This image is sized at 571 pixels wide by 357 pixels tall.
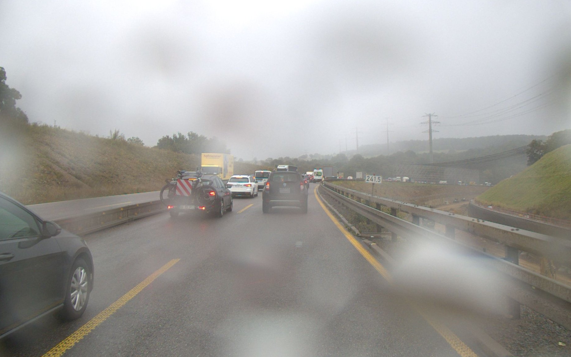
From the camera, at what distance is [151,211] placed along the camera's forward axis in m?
15.7

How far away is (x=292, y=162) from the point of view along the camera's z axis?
19.0 metres

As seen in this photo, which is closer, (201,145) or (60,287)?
(60,287)

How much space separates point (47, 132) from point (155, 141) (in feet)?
146

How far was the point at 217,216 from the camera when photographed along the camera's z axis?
16076mm

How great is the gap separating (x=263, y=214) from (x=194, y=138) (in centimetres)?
436

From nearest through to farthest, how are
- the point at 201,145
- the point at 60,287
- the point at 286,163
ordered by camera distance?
the point at 60,287 → the point at 201,145 → the point at 286,163

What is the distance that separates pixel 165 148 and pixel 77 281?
1094 cm

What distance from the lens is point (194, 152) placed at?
1606 centimetres

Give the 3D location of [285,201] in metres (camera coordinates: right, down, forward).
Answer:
(-0.01, 0.83, 19.01)

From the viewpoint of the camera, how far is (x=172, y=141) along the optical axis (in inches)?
623

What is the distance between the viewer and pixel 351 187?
52.6 feet

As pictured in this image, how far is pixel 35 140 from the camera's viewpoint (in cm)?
4862

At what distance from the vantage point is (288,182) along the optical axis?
62.5ft

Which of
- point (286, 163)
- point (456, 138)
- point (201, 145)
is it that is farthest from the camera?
point (286, 163)

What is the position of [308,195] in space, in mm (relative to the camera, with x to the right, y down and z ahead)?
(730, 533, 16136)

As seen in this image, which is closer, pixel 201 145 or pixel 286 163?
pixel 201 145

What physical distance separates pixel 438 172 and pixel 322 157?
367cm

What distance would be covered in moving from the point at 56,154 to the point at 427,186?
1679 inches

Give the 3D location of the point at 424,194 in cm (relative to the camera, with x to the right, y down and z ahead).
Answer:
(438, 47, 1564)

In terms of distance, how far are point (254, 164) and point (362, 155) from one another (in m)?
3.50

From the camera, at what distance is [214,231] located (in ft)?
43.0

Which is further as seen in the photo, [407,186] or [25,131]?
[25,131]
